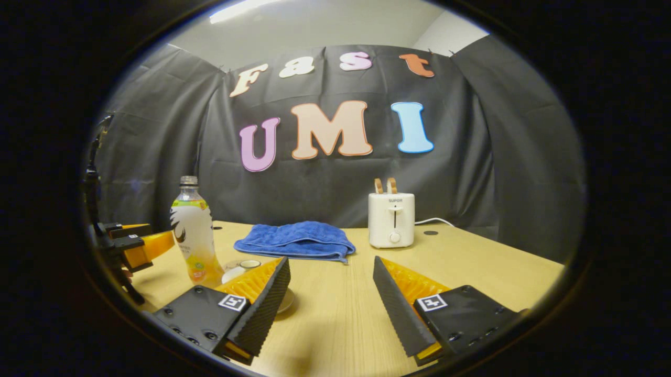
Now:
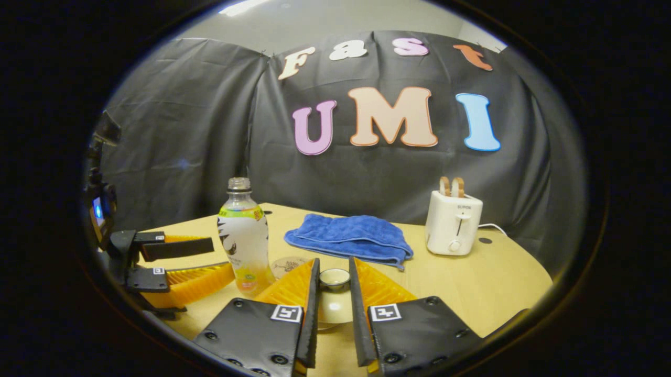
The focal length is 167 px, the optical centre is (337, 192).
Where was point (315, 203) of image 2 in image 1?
[262, 217]
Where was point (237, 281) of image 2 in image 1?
[189, 271]
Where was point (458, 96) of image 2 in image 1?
[393, 105]
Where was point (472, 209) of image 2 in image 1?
[404, 201]
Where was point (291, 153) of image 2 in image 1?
[237, 171]
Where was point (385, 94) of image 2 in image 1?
[324, 109]
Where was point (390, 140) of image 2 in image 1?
[328, 152]
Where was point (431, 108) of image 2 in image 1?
[366, 119]
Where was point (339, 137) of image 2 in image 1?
[282, 152]
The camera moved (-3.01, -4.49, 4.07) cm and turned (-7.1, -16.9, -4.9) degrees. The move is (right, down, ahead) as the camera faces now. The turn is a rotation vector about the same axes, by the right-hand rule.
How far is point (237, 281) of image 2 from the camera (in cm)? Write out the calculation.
Same point in image 1: (189, 271)
Lens distortion: too large to triangulate
Depth by eye: about 16.3 cm
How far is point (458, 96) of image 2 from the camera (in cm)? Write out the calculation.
Same point in image 1: (393, 105)
Lens distortion: too large to triangulate
Depth by eye: about 48.3 cm
